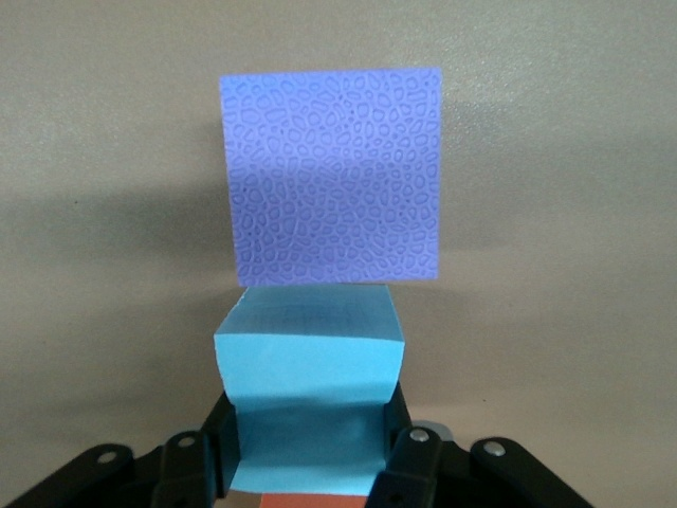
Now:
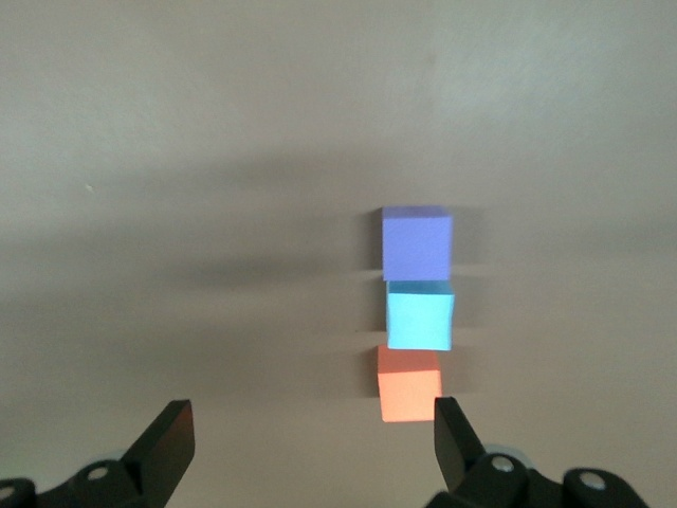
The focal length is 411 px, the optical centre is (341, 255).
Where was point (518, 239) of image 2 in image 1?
[566, 201]
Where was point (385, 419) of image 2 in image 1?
out of view
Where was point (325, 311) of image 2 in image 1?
[133, 383]
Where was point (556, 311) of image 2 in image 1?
[644, 363]
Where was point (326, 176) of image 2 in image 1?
[98, 40]
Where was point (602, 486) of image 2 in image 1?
on the gripper
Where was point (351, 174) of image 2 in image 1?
[163, 34]
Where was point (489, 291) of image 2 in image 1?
[501, 324]
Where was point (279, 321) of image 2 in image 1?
[27, 409]
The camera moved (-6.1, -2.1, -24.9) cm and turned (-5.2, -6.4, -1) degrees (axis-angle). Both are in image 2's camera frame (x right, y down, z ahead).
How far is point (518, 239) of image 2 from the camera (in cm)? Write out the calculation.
Same point in image 1: (566, 201)
Lens distortion: small
Without the rotation = (566, 201) rotated by (5.2, 6.4, 1) degrees = (636, 162)
Parallax in x = 636 - 518 = 118 px
Pixels from centre = 636 - 341 = 295 px
Depth = (focal length * move right - pixels from centre * move ahead) / parallax = (411 * (-6.1) - 295 * (-24.9)) / 118 = (-2507.1 - (-7345.5)) / 118 = 4838.4 / 118 = 41.0 cm
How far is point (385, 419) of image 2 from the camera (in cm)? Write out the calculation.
Same point in image 1: out of view, so can't triangulate
Depth ~ 42.9 cm
